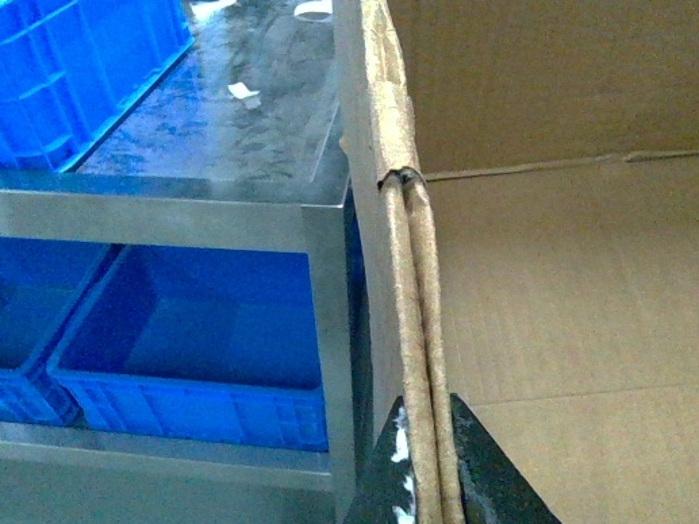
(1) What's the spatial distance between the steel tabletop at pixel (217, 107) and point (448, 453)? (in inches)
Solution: around 28.0 in
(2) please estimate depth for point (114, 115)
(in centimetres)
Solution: around 69.2 cm
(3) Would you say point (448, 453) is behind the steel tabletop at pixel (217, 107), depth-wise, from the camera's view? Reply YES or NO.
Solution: NO
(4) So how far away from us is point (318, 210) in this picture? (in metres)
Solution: around 0.511 m
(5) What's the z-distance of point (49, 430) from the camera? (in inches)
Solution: around 35.1 in
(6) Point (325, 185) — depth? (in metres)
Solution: around 0.532 m
